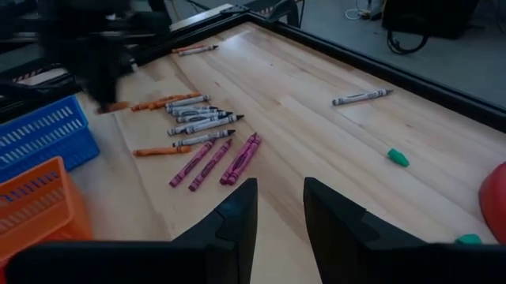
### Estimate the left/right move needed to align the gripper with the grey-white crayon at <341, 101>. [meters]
0.117 m right or so.

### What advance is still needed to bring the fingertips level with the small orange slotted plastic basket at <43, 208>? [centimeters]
17.2 cm forward.

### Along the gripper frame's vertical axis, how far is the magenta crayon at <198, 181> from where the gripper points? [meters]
It's 0.101 m down in the gripper's frame.

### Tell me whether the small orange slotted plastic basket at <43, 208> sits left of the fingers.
yep

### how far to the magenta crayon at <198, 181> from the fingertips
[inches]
roughly 8.9 in

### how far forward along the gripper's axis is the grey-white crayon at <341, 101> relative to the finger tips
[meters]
Roughly 0.285 m.

